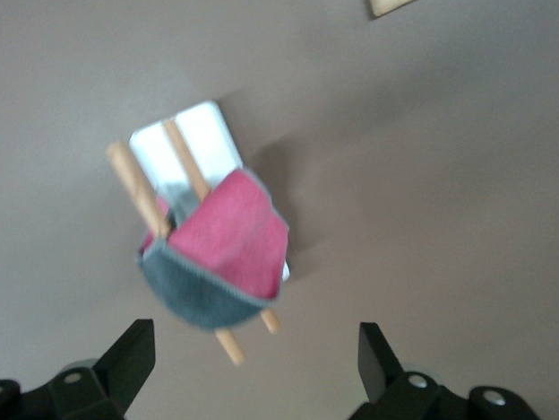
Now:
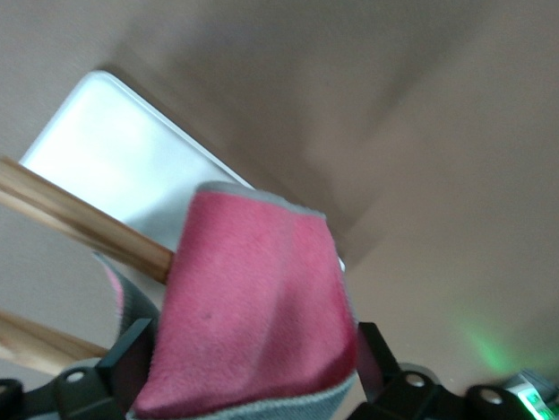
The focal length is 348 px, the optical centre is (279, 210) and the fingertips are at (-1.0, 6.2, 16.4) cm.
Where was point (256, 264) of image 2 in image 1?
[245, 215]
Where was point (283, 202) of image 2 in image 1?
[270, 200]
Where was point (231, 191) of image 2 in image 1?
[249, 177]
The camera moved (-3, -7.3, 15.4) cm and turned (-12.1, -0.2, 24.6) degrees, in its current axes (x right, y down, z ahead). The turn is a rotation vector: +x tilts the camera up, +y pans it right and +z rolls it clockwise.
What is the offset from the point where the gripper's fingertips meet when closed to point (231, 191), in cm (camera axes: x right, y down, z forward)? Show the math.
Same point in image 1: (249, 177)
Lens distortion: small
With the camera's turn undone = (249, 177) rotated by (12.1, 0.2, -24.6) degrees = (222, 119)
Disparity in y = 119 − 191 = -72 px
Pixels from centre = 119 − 210 = -91 px
Depth = (focal length × move down − pixels from centre × move ahead) ÷ disparity = (348 × (-7.3) − (-91) × 15.4) ÷ (-72) = (-2540.4 − (-1401.4)) ÷ (-72) = -1139 ÷ (-72) = 15.8 cm
Right of the camera = (x − centre x) × depth ÷ focal length = (231 − 279) × 15.8 ÷ 348 = -2.2 cm
Down from the camera = (y − centre y) × depth ÷ focal length = (191 − 210) × 15.8 ÷ 348 = -0.9 cm
Offset = (right, down, depth) − fingertips = (-2.2, -0.9, 15.8) − (-1.0, 6.2, 16.4) = (-1.2, -7.1, -0.6) cm
Between the fingers? no
